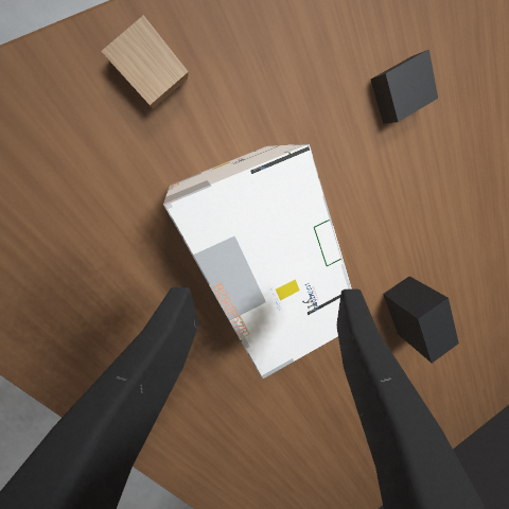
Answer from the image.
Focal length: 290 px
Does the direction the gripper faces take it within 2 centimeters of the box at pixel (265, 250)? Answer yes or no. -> Yes
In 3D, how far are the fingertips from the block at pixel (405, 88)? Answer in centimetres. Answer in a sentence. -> I'd put it at 22.5 centimeters.
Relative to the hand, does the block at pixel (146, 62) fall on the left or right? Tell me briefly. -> Left.
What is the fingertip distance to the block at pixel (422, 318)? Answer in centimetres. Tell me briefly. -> About 22.0 centimeters.
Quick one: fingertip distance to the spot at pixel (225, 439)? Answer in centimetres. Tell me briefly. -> 28.2 centimeters away.
